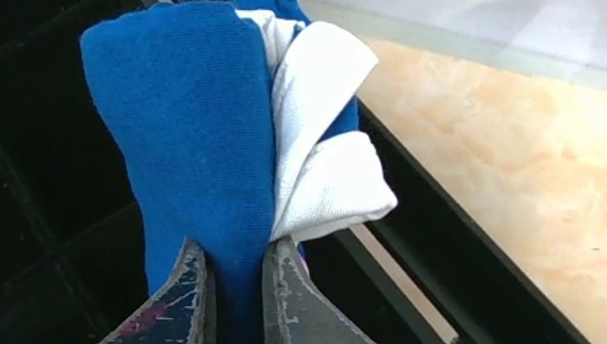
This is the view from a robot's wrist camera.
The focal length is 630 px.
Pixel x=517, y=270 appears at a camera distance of 17.5 cm.
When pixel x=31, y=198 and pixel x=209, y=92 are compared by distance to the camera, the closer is pixel x=209, y=92.
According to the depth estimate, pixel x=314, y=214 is 13.3 cm from the camera.
